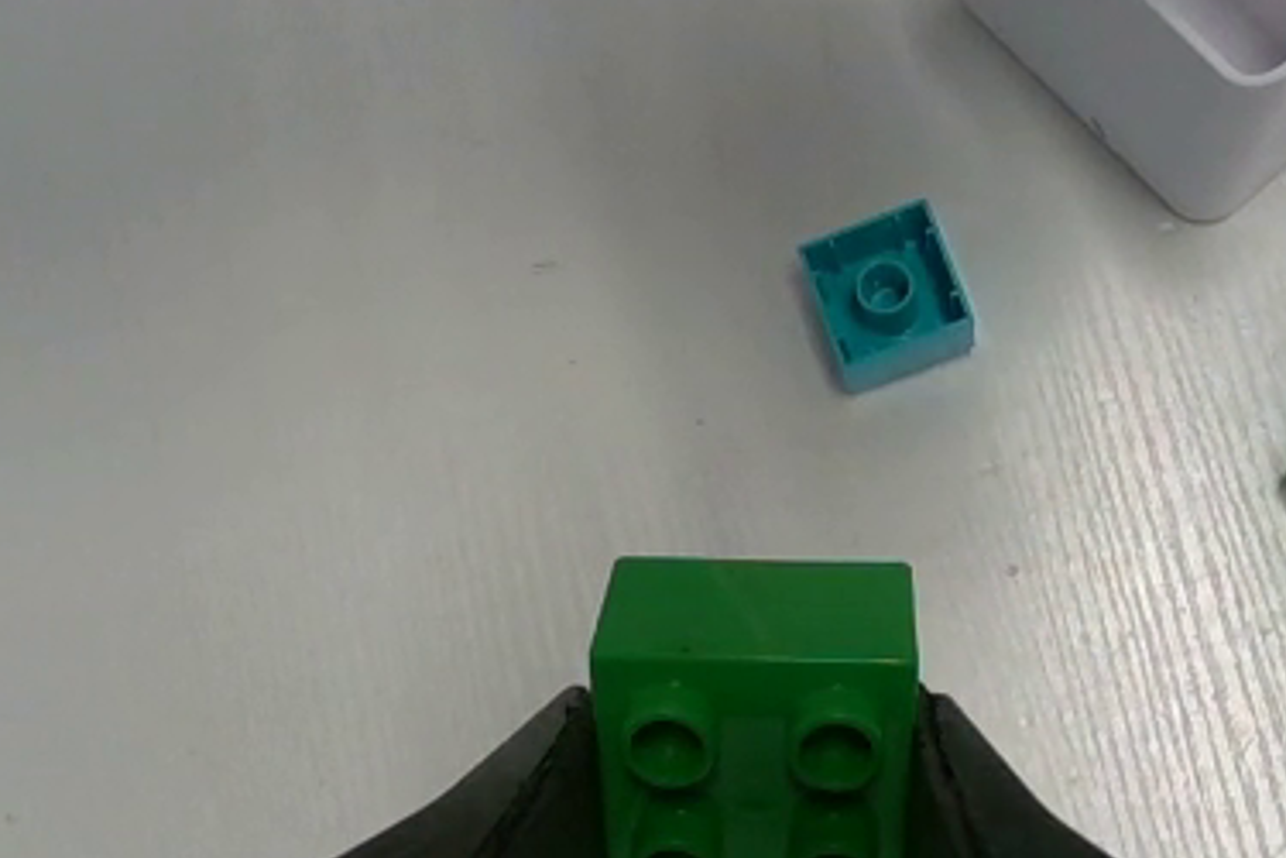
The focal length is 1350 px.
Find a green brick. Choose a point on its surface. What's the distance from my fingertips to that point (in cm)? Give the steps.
Where the fingertips would meet: at (760, 726), depth ≈ 14.9 cm
Green brick: at (752, 677), depth ≈ 12.8 cm
Forward = object depth - fingertip depth = 12.8 - 14.9 = -2.1 cm
Right of the fingertips ≈ 0.0 cm
Down from the fingertips ≈ -0.7 cm
Total distance = √(forward² + right² + down²) = √((-2.1)² + 0.0² + (-0.7)²) = 2.2 cm
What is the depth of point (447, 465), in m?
0.33
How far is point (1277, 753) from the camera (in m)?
0.30
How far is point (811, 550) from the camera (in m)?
0.32
